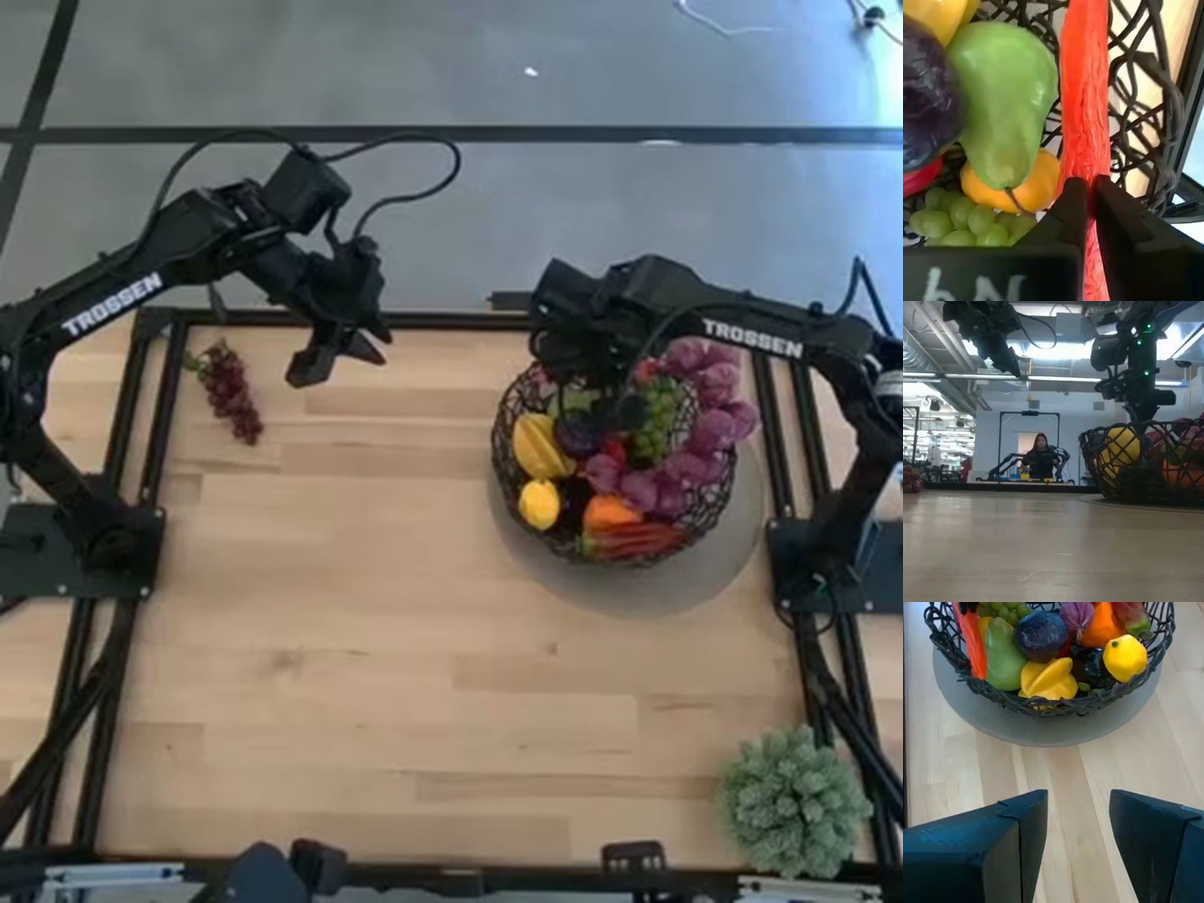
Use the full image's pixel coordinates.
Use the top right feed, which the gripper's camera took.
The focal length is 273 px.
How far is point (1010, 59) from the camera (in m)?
0.122
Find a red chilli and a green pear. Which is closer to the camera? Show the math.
Red chilli: at (1087, 171), depth: about 10.4 cm
Green pear: at (1003, 100), depth: about 12.5 cm
Depths: 10.4 < 12.5
Closer: red chilli
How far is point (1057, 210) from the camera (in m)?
0.078
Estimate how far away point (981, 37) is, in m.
0.117
